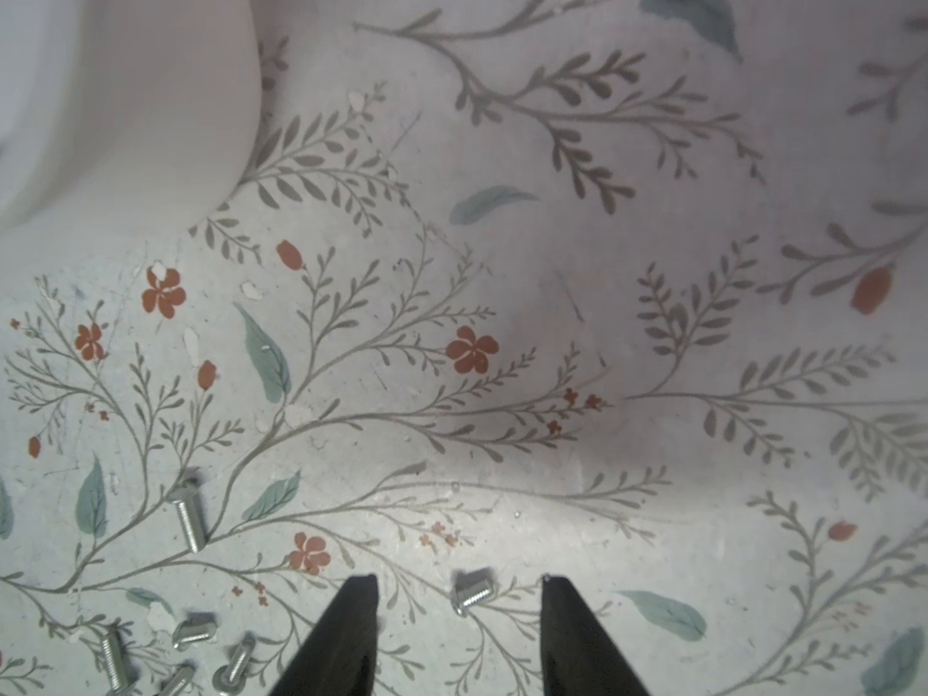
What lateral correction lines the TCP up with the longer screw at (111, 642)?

Should be 13.6 cm to the left.

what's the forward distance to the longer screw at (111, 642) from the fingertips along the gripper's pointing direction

Roughly 4.0 cm ahead of the tips.

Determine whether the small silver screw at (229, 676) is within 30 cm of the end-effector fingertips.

yes

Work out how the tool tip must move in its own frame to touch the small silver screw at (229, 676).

Move 8.3 cm to the left, 7.8 cm down and 2.8 cm forward.

